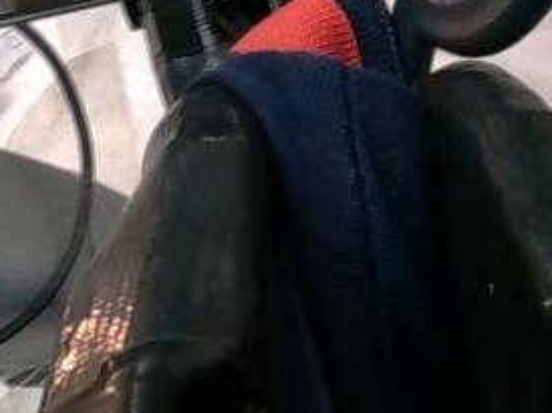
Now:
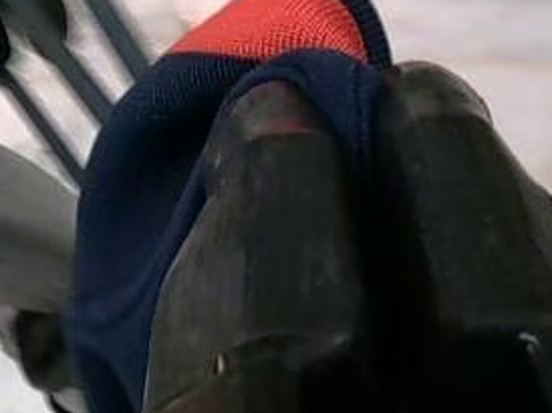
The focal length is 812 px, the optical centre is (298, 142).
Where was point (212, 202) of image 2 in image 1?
on the gripper
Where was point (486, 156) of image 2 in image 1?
on the gripper
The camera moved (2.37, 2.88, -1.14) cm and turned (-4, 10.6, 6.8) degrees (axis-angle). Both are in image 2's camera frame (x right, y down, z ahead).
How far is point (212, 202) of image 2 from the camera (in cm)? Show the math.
Match in image 1: it moves with the camera, so can't triangulate
Depth ≈ 7.1 cm
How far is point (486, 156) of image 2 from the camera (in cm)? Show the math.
Match in image 1: it moves with the camera, so can't triangulate
Depth ≈ 7.2 cm
